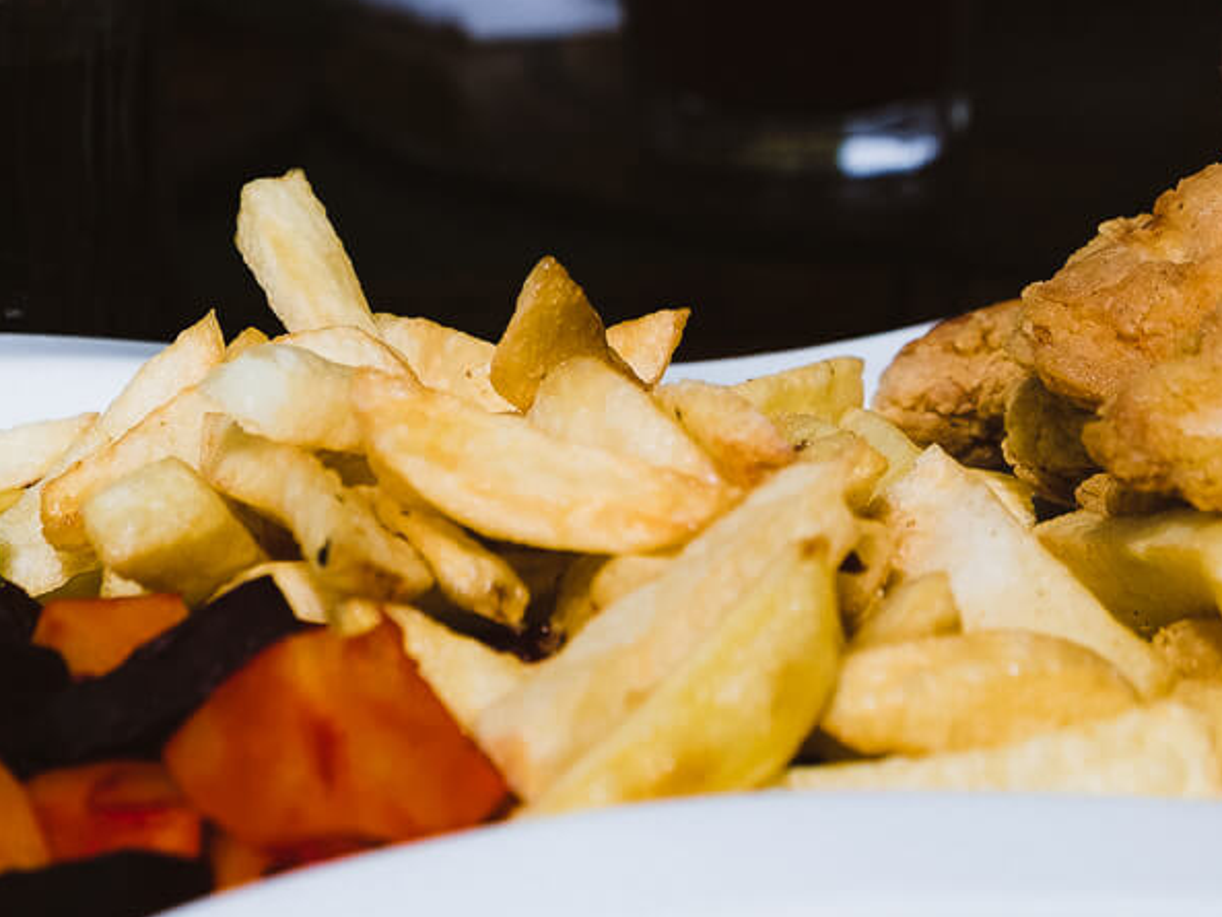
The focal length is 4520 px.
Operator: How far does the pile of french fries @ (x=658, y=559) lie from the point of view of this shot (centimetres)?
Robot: 51.6
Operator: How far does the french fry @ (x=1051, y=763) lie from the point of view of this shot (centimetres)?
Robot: 46.7
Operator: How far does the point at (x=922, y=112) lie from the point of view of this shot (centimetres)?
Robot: 74.6
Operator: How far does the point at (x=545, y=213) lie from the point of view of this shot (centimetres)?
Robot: 70.1
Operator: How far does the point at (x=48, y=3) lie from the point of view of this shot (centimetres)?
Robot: 64.2
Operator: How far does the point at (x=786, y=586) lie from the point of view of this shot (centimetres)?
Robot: 47.9
